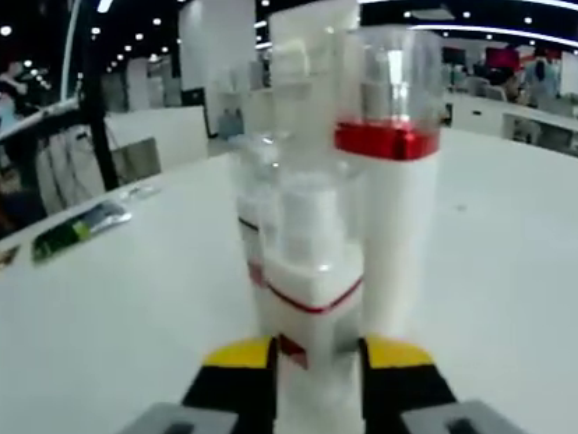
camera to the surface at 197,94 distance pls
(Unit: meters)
4.158m
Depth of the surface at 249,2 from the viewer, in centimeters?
384.2cm
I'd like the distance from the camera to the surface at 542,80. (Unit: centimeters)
227.9cm
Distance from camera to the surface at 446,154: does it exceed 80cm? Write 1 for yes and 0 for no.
0
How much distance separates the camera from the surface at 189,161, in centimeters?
200.3cm
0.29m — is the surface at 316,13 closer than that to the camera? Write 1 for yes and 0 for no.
1
